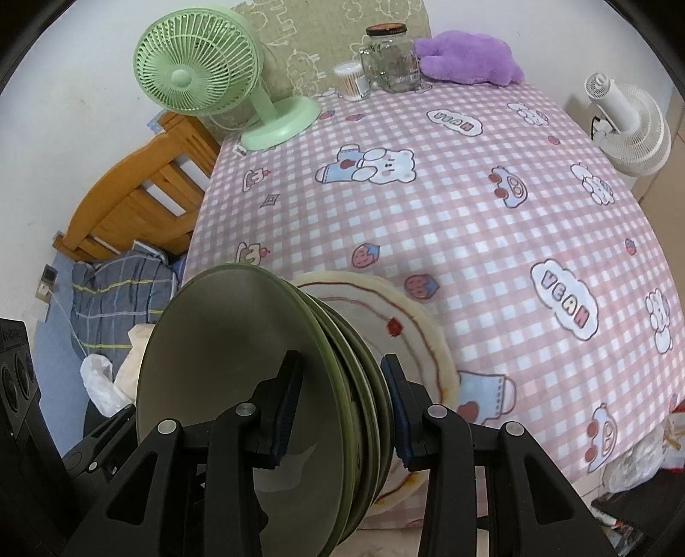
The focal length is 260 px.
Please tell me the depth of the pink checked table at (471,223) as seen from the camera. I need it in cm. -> 24.7 centimetres
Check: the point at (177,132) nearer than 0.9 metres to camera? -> Yes
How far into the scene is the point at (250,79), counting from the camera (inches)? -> 10.6 inches
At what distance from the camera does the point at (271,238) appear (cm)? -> 31.7 centimetres
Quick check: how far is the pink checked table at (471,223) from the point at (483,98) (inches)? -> 12.1 inches
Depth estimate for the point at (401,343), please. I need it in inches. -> 7.0 inches
